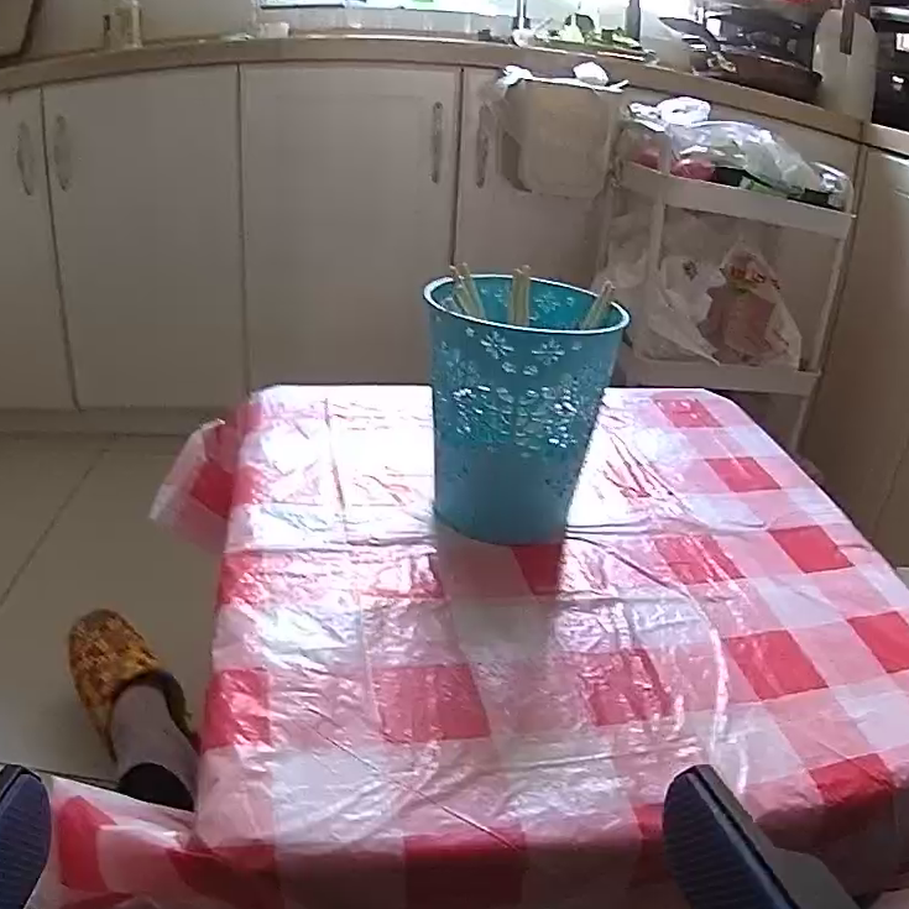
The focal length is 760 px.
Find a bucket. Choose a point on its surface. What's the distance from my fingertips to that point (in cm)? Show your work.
Where the fingertips would meet: pixel (352, 758), depth ≈ 13.1 cm
Bucket: pixel (520, 412), depth ≈ 46.1 cm
Forward = object depth - fingertip depth = 46.1 - 13.1 = 33.0 cm
Right of the fingertips ≈ 10.4 cm
Down from the fingertips ≈ -12.6 cm
Distance = √(forward² + right² + down²) = √(33.0² + 10.4² + (-12.6)²) = 36.8 cm
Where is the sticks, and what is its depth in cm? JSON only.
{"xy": [522, 297], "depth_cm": 52.3}
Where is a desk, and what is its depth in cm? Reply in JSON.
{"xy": [606, 696], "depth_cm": 40.3}
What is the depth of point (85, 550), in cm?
123.8
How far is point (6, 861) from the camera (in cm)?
9.6
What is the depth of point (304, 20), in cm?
147.0
